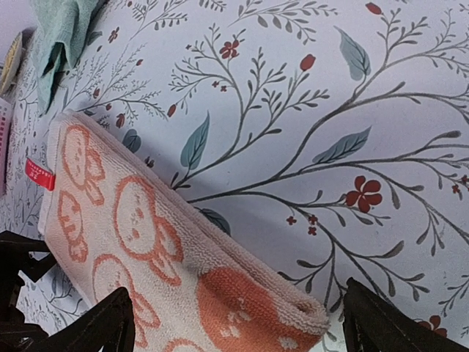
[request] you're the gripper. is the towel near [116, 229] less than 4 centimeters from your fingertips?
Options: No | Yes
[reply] No
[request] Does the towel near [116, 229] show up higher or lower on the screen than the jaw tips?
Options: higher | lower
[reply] higher
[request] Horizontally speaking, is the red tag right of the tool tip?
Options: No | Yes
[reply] No
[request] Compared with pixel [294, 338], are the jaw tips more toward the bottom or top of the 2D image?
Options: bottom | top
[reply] top
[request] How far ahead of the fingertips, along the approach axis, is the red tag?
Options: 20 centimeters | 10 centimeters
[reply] 10 centimeters
